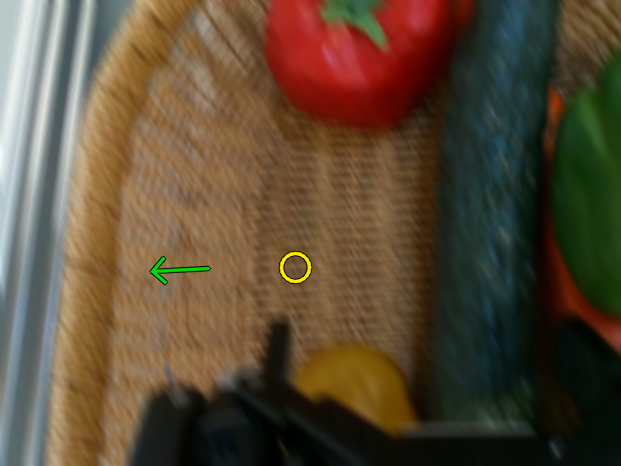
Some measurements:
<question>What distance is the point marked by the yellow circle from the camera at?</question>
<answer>roughly 266mm</answer>
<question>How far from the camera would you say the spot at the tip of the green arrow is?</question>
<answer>roughly 249mm</answer>
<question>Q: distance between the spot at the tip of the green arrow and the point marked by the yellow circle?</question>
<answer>roughly 62mm</answer>
